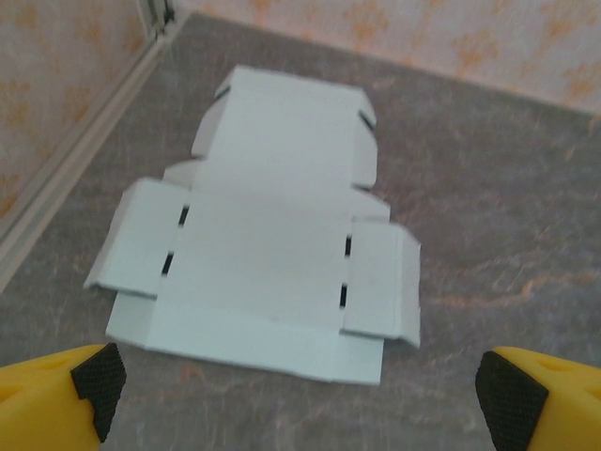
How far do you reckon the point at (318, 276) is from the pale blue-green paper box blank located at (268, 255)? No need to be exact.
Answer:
~5 centimeters.
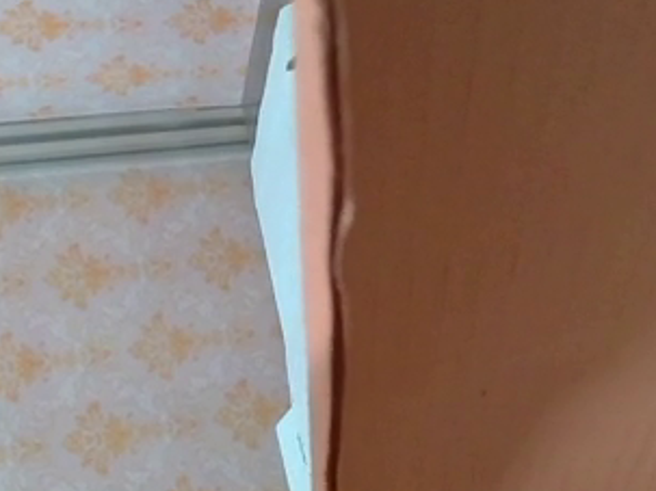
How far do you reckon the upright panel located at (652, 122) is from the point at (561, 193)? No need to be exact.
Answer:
~1 centimeter.
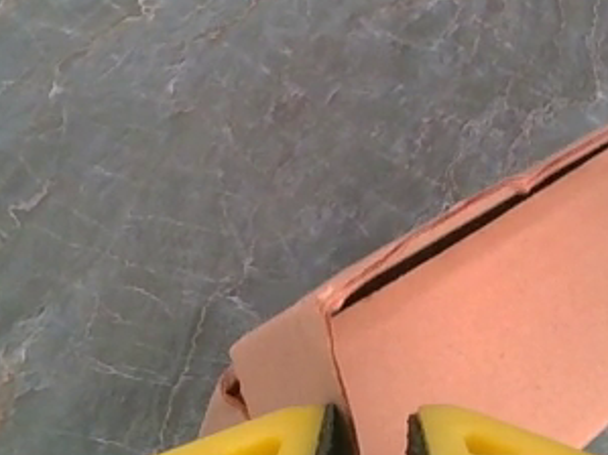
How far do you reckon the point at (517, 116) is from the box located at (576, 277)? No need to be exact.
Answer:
~17 centimeters.
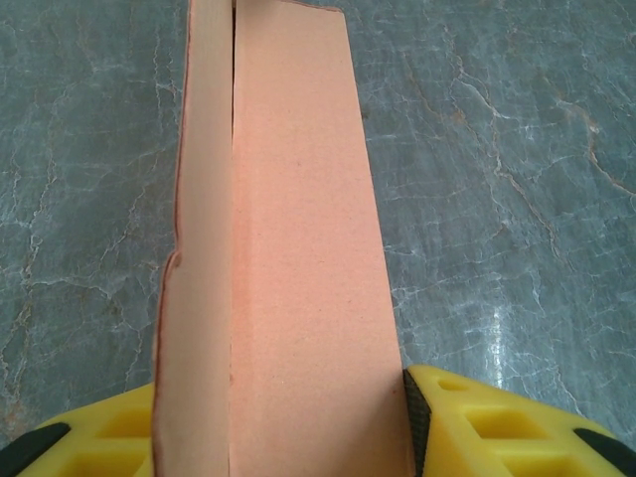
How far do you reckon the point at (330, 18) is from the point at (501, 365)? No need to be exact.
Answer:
~17 centimeters.
